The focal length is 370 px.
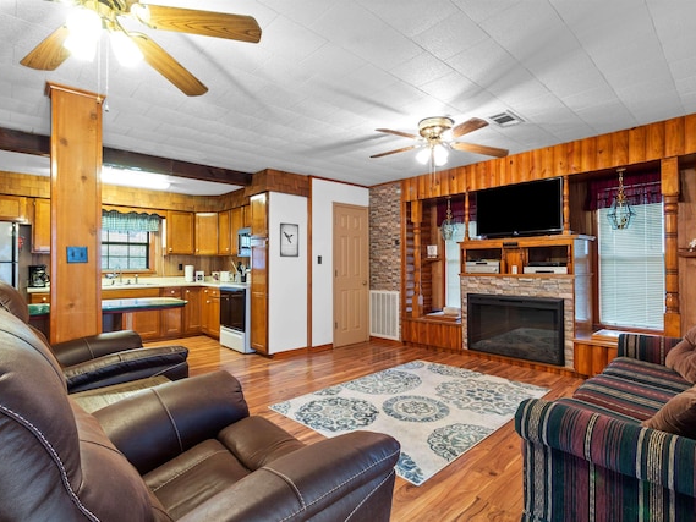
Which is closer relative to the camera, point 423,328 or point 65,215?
point 65,215

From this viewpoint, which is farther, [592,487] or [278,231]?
[278,231]

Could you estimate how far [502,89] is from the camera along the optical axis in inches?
110

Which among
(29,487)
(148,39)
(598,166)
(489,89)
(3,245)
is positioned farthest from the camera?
(3,245)

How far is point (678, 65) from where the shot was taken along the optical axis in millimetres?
2469

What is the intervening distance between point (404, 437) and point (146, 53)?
2733 millimetres

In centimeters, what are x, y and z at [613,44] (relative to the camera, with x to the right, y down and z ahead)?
(160, -130, 223)

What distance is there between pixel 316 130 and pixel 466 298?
2.88m

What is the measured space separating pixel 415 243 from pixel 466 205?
987 mm

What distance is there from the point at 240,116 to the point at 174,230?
12.9 feet

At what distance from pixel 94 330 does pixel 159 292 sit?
11.6 feet

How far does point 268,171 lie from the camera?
4970mm

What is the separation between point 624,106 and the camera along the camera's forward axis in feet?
10.2

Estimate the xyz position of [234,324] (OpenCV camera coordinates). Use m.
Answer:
(-1.65, 0.92, 5.47)

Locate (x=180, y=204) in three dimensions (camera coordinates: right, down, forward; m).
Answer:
(-2.94, -0.99, 6.63)

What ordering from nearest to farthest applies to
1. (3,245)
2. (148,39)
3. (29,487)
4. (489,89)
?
(29,487) < (148,39) < (489,89) < (3,245)

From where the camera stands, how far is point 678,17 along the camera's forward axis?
200 cm

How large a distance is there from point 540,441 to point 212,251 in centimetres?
624

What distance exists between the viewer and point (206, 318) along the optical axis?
20.7 feet

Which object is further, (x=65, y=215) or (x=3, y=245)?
(x=3, y=245)

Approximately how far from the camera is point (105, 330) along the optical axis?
376 centimetres

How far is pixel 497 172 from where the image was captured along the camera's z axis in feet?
15.1

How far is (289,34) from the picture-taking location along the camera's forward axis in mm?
2142
